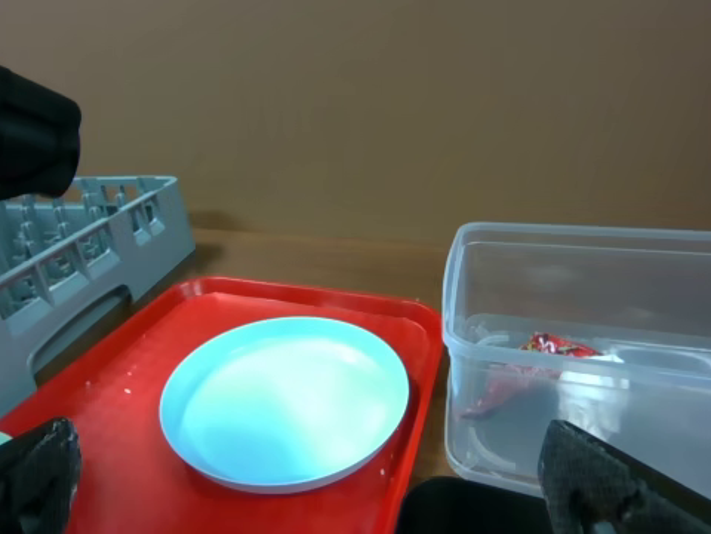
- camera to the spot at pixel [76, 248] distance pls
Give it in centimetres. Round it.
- 44cm
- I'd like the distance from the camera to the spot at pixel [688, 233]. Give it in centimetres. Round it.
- 38cm
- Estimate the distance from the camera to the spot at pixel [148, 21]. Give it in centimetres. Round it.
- 60cm
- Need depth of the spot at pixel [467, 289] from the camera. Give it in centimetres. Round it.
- 42cm
